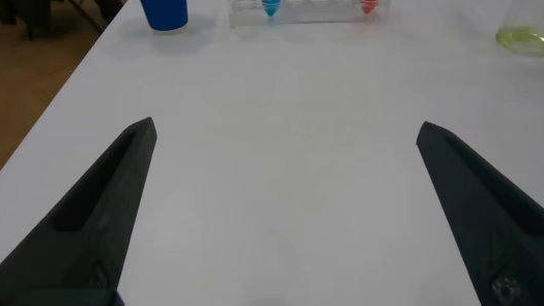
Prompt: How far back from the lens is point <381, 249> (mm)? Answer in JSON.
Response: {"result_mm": 248}

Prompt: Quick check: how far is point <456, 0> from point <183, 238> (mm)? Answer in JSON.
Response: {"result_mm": 588}

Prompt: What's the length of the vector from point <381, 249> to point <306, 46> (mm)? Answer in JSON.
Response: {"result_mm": 305}

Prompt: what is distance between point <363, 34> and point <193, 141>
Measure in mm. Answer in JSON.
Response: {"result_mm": 307}

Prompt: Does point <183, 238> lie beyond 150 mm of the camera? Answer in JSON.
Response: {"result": true}

